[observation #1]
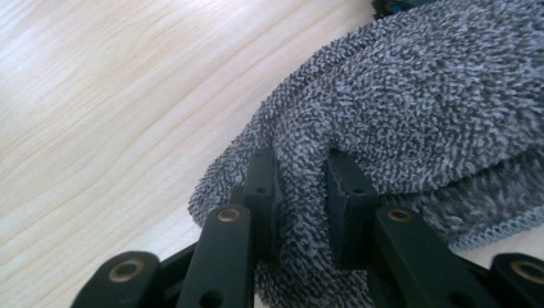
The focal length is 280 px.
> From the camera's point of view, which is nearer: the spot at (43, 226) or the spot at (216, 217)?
The spot at (216, 217).
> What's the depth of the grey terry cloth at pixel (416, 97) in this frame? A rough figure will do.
8 cm.
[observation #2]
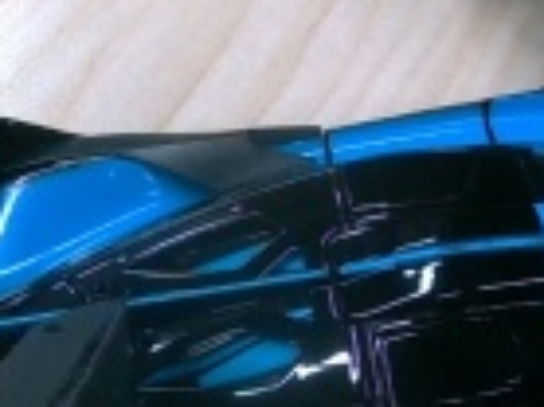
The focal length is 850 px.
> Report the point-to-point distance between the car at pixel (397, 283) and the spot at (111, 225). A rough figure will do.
4 cm.
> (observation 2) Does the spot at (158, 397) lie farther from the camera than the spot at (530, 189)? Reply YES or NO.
NO.
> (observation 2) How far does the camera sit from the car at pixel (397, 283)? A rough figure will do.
11 cm.
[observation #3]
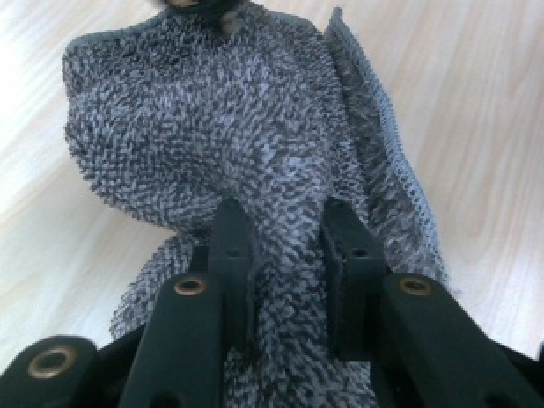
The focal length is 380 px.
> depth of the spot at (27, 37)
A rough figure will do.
20 cm.
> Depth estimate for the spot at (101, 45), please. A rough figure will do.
10 cm.
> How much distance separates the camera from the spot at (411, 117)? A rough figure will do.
22 cm.
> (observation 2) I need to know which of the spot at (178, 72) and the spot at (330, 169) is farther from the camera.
The spot at (178, 72).
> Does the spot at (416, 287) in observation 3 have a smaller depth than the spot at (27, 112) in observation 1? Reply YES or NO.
YES.
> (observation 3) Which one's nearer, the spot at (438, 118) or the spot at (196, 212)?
The spot at (196, 212).
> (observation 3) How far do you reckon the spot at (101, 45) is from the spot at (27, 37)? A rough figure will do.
15 cm.
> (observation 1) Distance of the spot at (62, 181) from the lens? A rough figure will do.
15 cm.
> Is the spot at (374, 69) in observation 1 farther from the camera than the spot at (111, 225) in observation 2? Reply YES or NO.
NO.
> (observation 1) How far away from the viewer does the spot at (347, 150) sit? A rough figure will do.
9 cm.
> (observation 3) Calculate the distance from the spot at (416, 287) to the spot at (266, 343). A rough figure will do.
3 cm.
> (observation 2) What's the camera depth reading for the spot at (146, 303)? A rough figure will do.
11 cm.
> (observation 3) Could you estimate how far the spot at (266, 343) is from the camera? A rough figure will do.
8 cm.
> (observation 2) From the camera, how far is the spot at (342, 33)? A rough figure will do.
18 cm.
